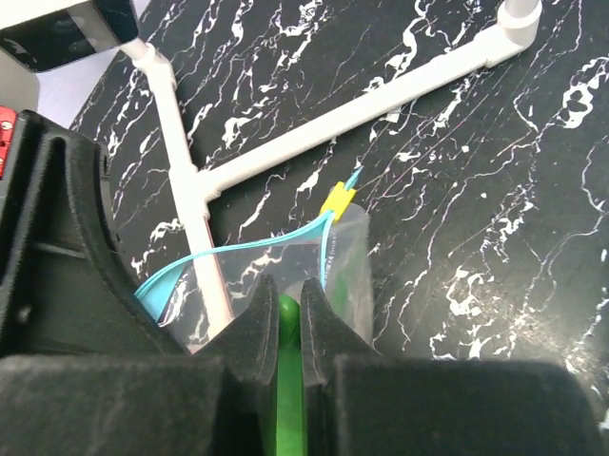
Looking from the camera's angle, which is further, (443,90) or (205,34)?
(205,34)

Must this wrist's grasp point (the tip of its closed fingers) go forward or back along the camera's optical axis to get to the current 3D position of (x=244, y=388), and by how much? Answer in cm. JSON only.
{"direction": "back", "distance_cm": 10.5}

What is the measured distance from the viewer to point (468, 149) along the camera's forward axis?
38.9 cm

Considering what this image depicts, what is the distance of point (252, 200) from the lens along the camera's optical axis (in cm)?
45.7

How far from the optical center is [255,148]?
47.1 centimetres

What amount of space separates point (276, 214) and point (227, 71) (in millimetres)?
206

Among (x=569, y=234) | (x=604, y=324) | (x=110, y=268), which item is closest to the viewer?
(x=110, y=268)

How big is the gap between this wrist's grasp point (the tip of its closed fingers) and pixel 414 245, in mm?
258

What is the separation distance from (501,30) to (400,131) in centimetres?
12.2

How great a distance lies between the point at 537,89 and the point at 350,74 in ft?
0.600

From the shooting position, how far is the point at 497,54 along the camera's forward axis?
38.0cm

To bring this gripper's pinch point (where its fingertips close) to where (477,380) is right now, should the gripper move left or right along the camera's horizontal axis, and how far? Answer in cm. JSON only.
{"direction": "right", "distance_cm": 1.8}

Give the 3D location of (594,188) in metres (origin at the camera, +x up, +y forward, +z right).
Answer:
(0.033, 0.345, 0.241)

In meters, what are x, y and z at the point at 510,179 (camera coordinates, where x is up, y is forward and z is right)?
(0.044, 0.370, 0.183)

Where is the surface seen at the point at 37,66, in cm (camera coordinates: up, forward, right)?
(5.6, 13.9, -9.2)

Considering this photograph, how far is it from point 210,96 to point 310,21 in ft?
0.493

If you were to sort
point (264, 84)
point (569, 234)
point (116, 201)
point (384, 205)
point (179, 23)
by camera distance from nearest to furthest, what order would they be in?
point (569, 234)
point (384, 205)
point (264, 84)
point (116, 201)
point (179, 23)

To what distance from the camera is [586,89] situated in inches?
14.40

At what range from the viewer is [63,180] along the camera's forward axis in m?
0.131

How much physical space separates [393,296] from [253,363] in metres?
0.321

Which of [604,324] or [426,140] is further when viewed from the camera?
[426,140]

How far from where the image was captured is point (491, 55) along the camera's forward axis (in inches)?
15.02

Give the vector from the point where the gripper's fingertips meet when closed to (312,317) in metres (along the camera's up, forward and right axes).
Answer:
(-0.002, -0.046, 0.006)

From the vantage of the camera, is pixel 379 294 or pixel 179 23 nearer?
pixel 379 294

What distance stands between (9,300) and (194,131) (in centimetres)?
41.7

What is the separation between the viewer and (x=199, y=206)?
1.478 feet

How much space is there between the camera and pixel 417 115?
414 millimetres
